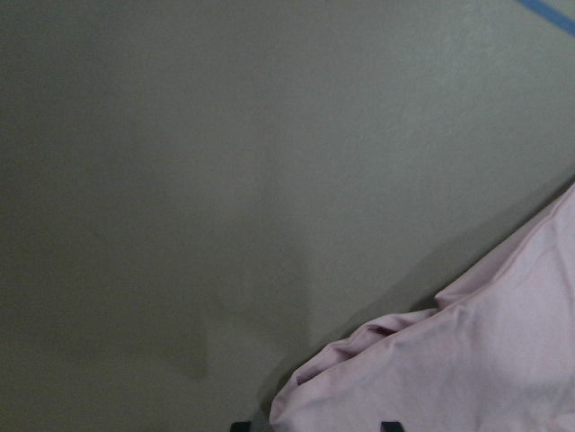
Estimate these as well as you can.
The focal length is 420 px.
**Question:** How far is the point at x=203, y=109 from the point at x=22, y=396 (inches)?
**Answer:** ~5.7 inches

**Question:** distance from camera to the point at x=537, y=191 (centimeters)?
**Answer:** ~22.2 centimeters

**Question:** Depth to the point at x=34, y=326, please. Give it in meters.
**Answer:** ~0.176 meters

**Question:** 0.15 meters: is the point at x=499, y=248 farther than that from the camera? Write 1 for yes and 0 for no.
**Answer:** 1

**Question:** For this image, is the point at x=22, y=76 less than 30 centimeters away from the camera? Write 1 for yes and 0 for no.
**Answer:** 1

